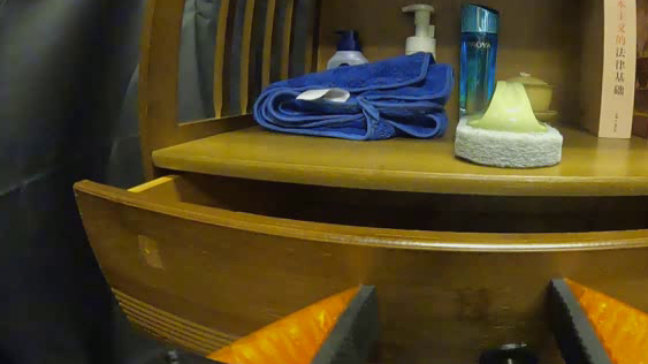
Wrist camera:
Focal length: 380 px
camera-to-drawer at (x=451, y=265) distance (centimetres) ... 14.2
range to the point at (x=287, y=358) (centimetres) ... 10.3
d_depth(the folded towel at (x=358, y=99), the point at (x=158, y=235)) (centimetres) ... 12.6
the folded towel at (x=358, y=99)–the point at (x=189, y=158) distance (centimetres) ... 15.9
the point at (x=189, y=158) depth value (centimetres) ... 29.5
